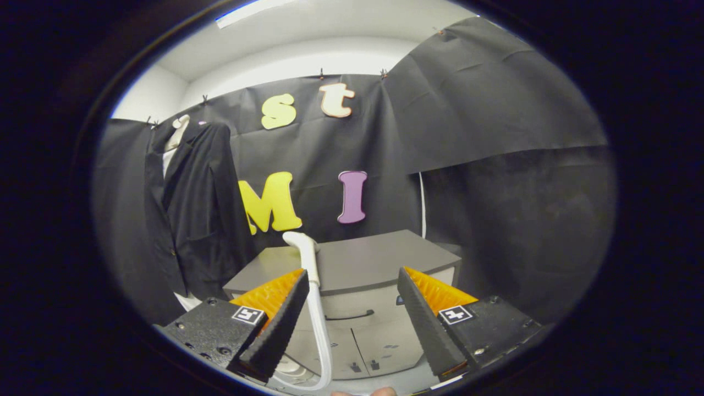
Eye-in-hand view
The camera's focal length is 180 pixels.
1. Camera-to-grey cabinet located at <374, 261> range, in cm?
approx. 42.6 cm
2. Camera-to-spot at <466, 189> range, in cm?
approx. 62.0 cm
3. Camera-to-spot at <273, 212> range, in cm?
approx. 81.6 cm
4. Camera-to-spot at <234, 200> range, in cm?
approx. 40.4 cm
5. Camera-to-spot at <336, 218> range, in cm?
approx. 91.5 cm
